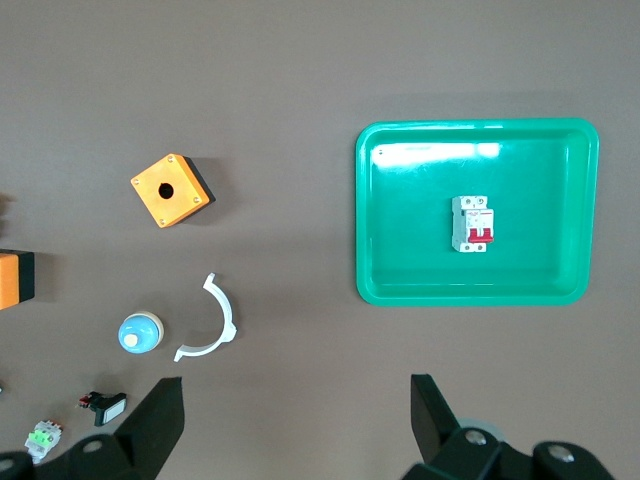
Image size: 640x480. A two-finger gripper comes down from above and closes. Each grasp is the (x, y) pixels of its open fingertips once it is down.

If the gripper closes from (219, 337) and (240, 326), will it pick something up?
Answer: No

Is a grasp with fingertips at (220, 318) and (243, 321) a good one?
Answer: Yes

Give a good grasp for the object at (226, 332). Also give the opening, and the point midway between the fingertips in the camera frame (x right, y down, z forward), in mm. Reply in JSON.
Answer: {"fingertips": [[218, 326], [241, 337]], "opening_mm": 39, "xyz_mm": [-145, 143, 609]}

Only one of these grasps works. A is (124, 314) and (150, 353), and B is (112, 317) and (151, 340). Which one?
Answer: A

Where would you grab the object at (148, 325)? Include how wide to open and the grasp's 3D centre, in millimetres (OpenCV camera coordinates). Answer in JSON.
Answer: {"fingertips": [[127, 310], [160, 351]], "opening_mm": 81, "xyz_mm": [-281, 141, 608]}

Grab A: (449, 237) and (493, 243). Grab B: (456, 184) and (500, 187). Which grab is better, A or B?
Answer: A

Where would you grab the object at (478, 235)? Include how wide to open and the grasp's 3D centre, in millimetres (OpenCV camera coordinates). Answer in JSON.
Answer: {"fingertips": [[449, 228], [495, 222]], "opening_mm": 63, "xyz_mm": [207, -22, 531]}

